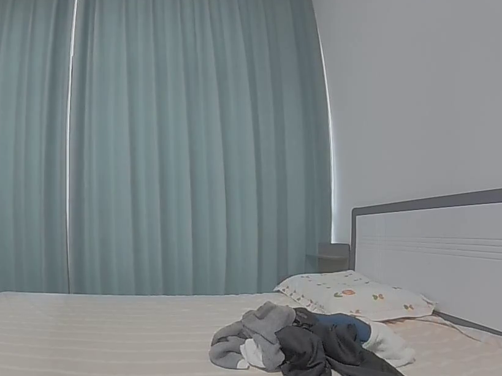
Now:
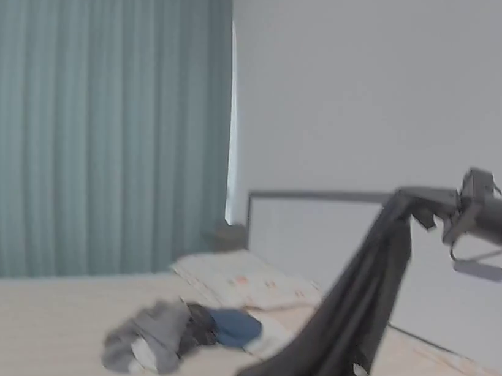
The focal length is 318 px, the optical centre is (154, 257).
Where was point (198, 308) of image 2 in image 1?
[305, 312]
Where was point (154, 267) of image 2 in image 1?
[260, 287]
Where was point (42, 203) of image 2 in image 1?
[150, 226]
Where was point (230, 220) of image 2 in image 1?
[335, 240]
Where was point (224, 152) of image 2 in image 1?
[325, 171]
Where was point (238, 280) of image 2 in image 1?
[345, 293]
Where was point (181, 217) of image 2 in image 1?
[285, 238]
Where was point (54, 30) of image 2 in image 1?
[153, 67]
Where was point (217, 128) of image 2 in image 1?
[316, 148]
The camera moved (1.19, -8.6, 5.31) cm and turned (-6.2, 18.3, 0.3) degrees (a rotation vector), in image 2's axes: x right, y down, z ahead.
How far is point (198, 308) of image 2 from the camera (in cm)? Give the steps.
In image 1: (305, 312)
Lens distortion: too large to triangulate
Estimated depth ≈ 88.1 cm
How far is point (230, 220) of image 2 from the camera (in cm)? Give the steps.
In image 1: (335, 240)
Lens distortion: too large to triangulate
Estimated depth ≈ 202.2 cm
